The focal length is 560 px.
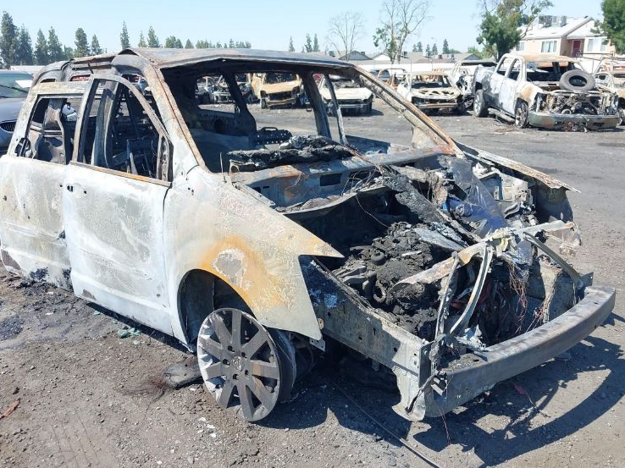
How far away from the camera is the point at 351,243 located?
11.9 feet

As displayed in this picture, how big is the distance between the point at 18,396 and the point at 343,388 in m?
2.00

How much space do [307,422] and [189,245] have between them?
1194 mm

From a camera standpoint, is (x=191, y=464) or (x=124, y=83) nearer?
(x=191, y=464)

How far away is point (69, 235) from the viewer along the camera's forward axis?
12.7ft

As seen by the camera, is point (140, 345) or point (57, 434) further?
point (140, 345)

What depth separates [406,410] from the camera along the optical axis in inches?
100.0

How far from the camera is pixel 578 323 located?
117 inches

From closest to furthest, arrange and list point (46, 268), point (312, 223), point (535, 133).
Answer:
point (312, 223) < point (46, 268) < point (535, 133)

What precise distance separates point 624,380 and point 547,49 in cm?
5794

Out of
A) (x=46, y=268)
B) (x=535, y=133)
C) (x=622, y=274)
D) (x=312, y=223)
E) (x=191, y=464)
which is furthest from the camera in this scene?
(x=535, y=133)

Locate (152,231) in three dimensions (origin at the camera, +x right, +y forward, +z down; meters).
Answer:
(-0.94, 3.26, -0.02)

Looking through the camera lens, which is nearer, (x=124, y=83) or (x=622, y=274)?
(x=124, y=83)

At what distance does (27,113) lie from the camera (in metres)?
4.46

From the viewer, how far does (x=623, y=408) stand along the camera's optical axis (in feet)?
10.7

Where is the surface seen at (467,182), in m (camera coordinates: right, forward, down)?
(1.14, 4.10, -0.38)

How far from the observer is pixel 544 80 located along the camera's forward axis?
15893 mm

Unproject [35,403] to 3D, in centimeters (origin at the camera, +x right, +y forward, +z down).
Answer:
(-167, 335, 102)

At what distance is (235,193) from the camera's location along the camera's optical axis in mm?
2910

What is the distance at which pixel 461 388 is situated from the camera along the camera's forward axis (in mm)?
2548

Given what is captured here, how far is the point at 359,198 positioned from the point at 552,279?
1292 mm

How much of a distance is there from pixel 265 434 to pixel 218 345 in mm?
550

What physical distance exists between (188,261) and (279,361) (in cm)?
74
